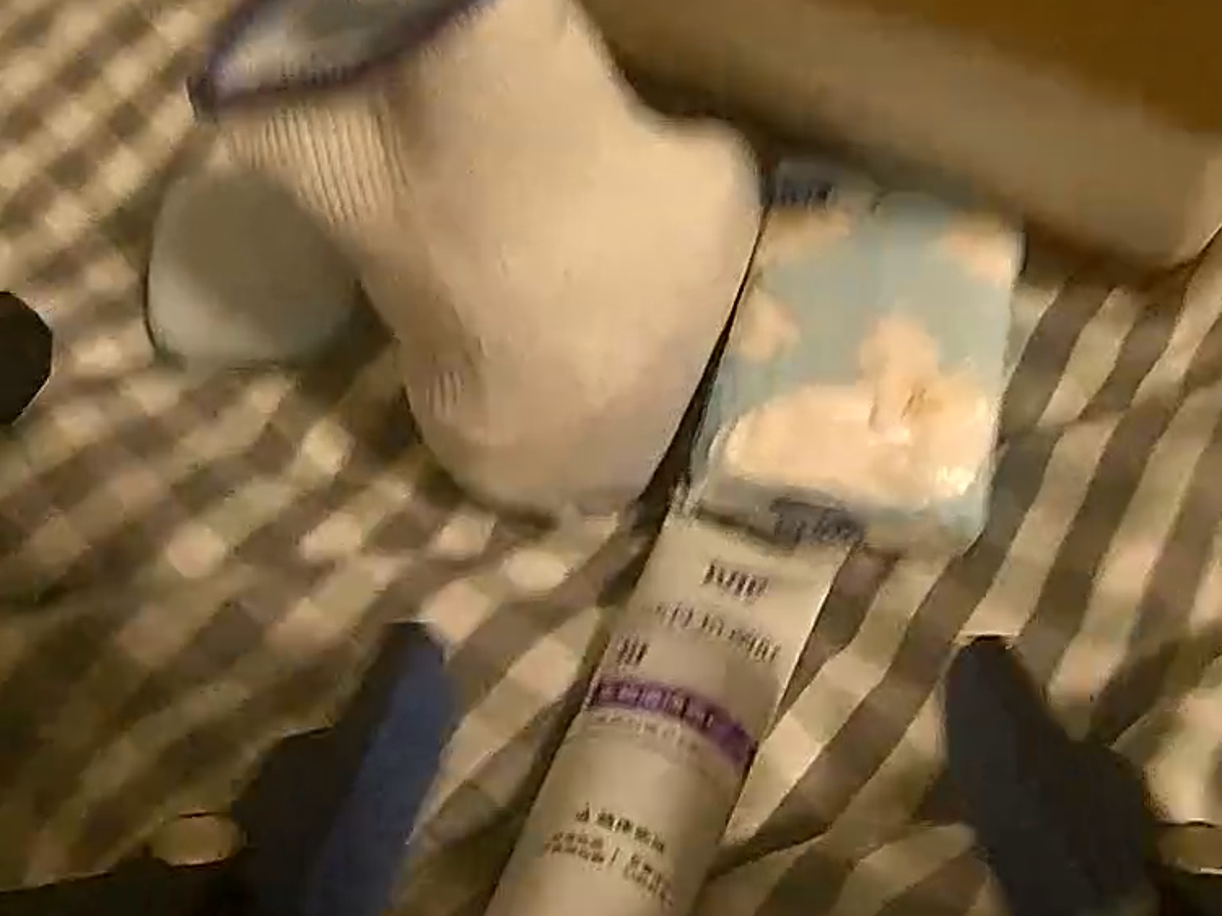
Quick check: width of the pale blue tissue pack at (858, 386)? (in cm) 5.2
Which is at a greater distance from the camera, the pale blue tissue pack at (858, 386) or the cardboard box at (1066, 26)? pale blue tissue pack
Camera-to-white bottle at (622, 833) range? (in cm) 12.1
